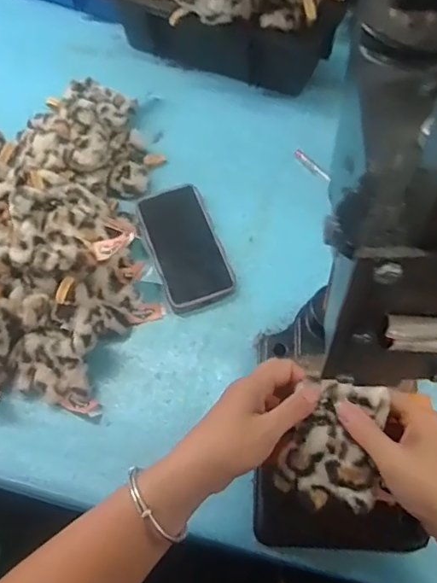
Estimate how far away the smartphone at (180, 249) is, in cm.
60.1
